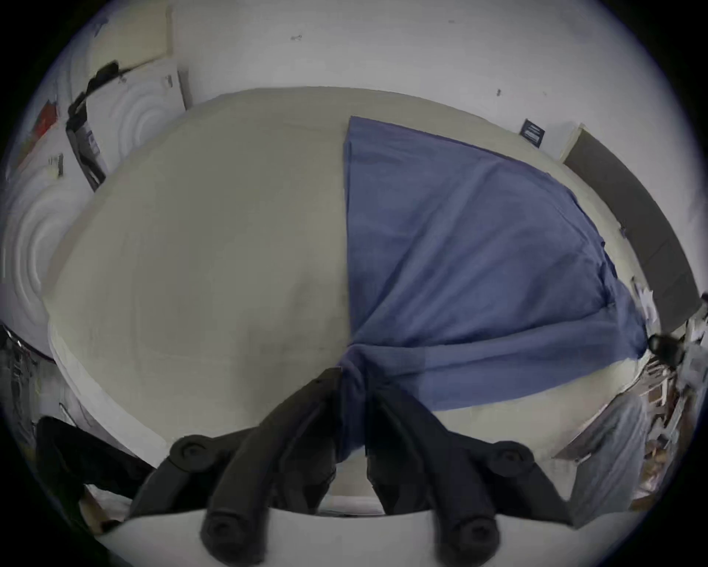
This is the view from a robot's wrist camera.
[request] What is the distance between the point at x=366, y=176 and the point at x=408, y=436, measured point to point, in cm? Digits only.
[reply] 24.8
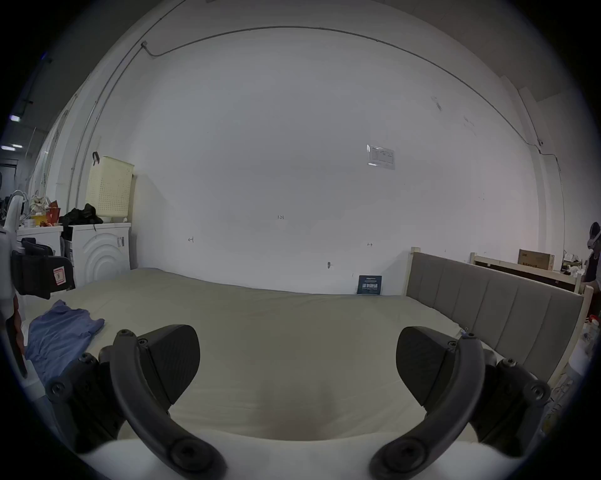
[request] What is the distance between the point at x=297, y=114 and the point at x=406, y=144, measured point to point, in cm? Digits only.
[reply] 86.7
